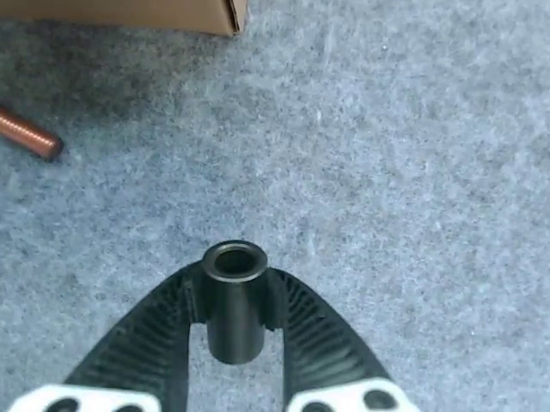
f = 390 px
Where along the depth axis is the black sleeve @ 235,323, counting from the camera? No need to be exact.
4 in.
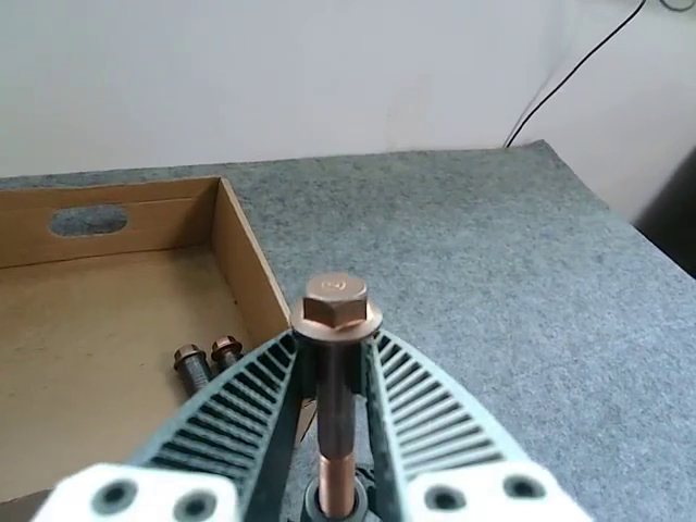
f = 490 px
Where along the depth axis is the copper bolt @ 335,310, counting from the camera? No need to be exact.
4 in.
